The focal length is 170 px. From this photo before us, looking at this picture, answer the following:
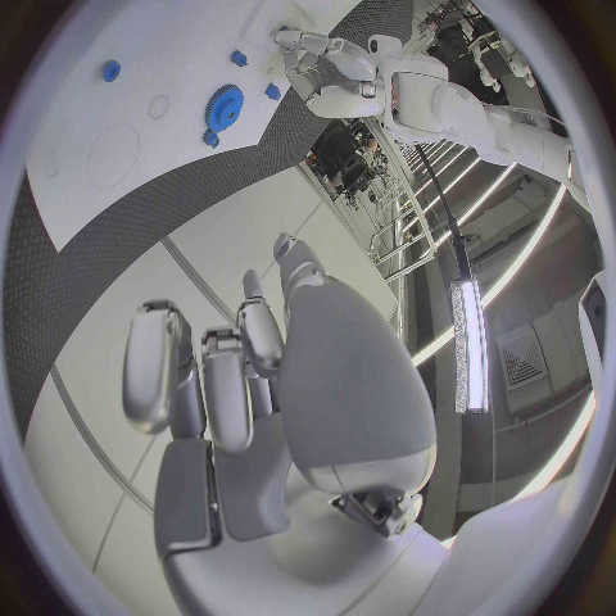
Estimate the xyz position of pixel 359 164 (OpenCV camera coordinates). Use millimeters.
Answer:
(581, -1162, 1471)

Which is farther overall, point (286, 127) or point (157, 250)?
point (157, 250)

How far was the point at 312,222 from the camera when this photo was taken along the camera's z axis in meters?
1.245

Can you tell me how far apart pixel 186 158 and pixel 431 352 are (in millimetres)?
1629

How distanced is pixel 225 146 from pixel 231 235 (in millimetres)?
701

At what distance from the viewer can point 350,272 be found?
1316 mm

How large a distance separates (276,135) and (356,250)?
1066mm

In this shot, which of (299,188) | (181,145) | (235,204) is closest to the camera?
(181,145)

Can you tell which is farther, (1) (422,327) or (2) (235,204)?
(1) (422,327)

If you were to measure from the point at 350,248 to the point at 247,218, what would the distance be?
790mm

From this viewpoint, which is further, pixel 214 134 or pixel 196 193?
pixel 196 193

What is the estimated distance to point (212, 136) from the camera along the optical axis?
0.617 feet

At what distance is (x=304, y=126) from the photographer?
415mm

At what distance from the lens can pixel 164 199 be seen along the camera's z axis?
8.75 inches

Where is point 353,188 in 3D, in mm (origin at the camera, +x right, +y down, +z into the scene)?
(551, -1041, 1657)

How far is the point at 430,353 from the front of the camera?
3.822 feet

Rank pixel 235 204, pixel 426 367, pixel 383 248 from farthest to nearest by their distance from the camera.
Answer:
pixel 383 248
pixel 426 367
pixel 235 204

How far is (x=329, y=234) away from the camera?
126.9cm

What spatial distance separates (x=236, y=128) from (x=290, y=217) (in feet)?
3.217

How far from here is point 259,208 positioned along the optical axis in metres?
1.009

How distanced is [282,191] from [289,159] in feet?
1.863

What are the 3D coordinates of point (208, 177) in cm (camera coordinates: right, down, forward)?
(-19.4, -21.7, 28.9)

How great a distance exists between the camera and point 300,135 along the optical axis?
45.1 centimetres
